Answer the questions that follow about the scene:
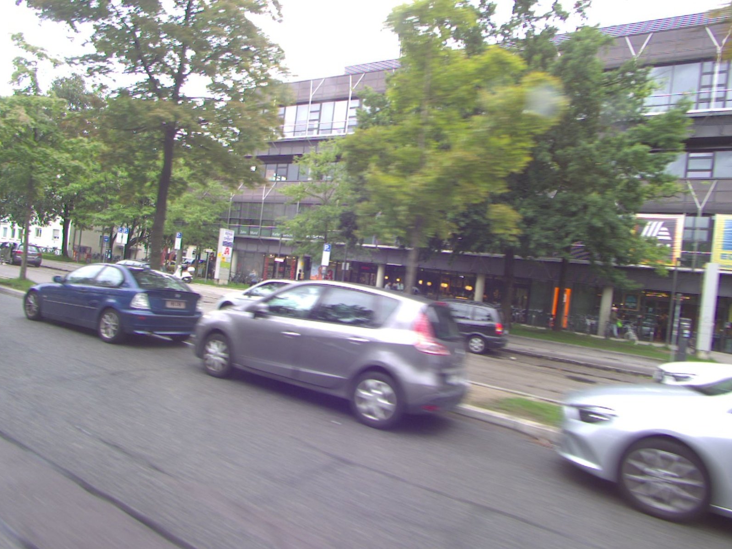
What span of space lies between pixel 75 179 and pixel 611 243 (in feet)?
64.8

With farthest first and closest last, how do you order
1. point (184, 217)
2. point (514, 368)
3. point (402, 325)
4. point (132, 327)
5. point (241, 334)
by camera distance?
point (184, 217), point (514, 368), point (132, 327), point (241, 334), point (402, 325)

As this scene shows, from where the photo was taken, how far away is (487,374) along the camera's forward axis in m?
10.7

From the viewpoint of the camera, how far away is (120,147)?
11.3m

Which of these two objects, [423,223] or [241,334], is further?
[423,223]

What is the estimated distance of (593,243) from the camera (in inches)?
662

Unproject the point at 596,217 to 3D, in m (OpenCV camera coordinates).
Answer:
(8.01, -1.90, 16.11)

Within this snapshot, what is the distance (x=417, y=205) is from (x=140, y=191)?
8999 millimetres

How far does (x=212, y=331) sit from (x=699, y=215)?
28.7 m

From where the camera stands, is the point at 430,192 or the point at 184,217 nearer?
the point at 430,192

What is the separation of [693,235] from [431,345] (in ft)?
106

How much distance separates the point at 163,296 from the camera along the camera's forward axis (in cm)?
808

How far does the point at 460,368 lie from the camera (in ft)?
18.8

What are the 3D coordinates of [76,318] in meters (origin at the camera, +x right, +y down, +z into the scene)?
(-5.53, 0.81, 8.38)

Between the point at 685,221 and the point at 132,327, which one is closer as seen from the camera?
the point at 132,327

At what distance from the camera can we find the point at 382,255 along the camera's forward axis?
35152 millimetres

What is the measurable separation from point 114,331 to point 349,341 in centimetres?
502

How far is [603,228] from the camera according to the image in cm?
1709

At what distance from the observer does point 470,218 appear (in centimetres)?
1717

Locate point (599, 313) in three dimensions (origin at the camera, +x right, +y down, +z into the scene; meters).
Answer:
(14.95, 2.42, 29.56)

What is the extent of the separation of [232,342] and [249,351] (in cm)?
33

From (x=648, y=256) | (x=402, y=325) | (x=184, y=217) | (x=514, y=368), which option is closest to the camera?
(x=402, y=325)

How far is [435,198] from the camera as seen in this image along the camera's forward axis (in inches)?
300
